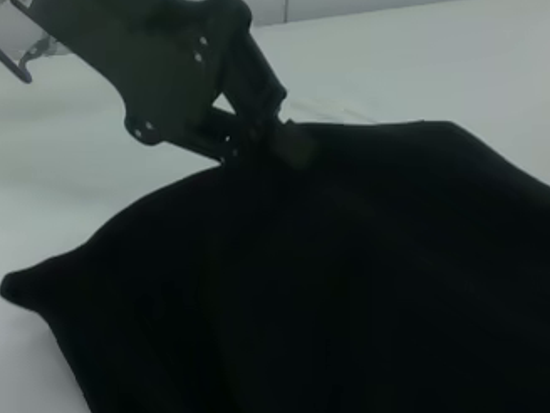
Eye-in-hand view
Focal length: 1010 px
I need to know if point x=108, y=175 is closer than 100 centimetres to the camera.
Yes.
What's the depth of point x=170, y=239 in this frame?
Approximately 44.0 centimetres.
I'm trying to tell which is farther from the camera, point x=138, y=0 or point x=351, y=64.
Point x=351, y=64.
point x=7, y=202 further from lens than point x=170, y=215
Yes.
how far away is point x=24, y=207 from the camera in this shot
Approximately 53.4 centimetres.
